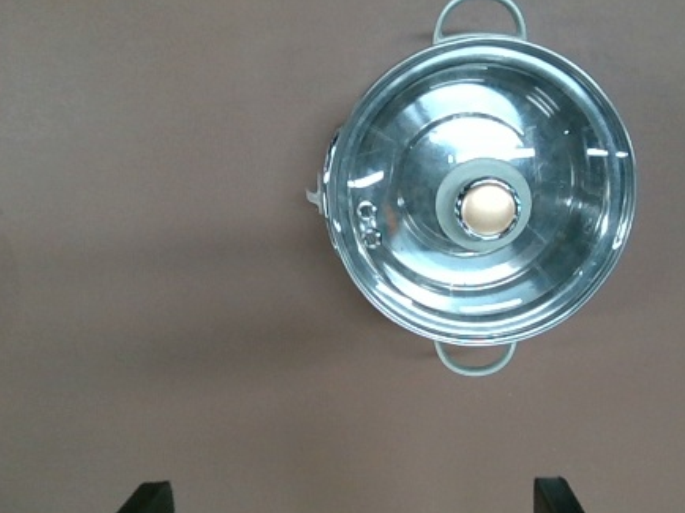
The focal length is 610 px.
Q: Compare the depth of the spot at x=44, y=221 and the spot at x=423, y=242. Which is farther?
A: The farther one is the spot at x=44, y=221.
Q: The spot at x=684, y=14 and the spot at x=183, y=419: which of them is farther from the lens?
A: The spot at x=183, y=419 sits farther back.
Q: Looking at this photo, what's the depth of the spot at x=679, y=352?
A: 61.2 centimetres, roughly.
Q: I'd like the distance from the camera to the spot at x=644, y=398.
A: The camera is 62.6 centimetres from the spot at x=644, y=398.
Q: What distance is the spot at x=497, y=267 from the camera at?
A: Estimated at 55.3 centimetres.
